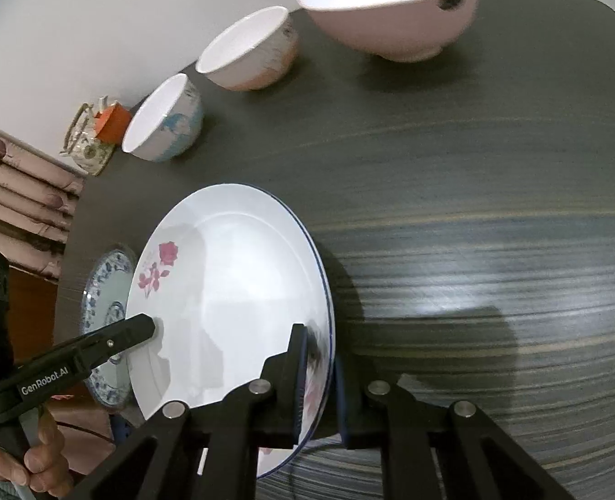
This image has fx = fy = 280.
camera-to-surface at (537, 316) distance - 12.5 centimetres
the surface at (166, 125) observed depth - 26.1 centimetres
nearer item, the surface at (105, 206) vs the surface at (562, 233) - The surface at (562, 233)
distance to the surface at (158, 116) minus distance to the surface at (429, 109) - 13.1 centimetres
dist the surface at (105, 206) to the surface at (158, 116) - 21.1 centimetres
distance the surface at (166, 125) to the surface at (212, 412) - 29.6 centimetres
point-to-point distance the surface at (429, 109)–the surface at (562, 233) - 14.2 centimetres
